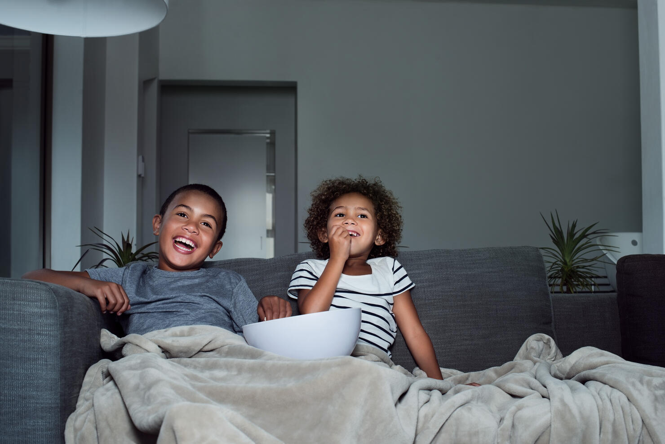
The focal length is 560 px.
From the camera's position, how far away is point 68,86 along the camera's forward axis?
97.7 inches

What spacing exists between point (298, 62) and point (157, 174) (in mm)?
1267

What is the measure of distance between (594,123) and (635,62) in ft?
1.83

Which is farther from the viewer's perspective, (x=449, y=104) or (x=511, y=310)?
(x=449, y=104)

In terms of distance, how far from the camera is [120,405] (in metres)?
0.89

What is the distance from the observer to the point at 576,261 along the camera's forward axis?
2.43 m

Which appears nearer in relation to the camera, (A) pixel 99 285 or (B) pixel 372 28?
(A) pixel 99 285

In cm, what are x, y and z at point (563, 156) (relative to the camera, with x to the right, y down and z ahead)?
(170, -48, 414)

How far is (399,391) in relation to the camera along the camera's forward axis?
90 cm

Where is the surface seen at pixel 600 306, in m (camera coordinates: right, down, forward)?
(0.77, 0.24, 1.63)

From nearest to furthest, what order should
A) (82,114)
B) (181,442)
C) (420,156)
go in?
(181,442), (82,114), (420,156)

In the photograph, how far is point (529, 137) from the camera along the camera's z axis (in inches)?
163

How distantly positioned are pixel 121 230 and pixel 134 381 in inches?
93.1

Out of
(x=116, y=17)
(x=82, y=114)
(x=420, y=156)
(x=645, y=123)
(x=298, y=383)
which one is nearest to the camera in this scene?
(x=298, y=383)

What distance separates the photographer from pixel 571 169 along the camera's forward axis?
4145 mm

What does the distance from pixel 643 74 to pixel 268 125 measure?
8.72 feet

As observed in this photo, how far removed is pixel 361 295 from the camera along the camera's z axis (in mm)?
1487

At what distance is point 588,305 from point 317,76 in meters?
2.86

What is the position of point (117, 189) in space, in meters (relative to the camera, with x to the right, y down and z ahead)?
(-1.18, -0.18, 3.09)

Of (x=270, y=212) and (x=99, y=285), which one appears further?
(x=270, y=212)

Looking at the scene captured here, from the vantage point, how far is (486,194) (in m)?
4.09

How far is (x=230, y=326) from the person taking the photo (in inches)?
55.6

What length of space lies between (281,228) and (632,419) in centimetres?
333
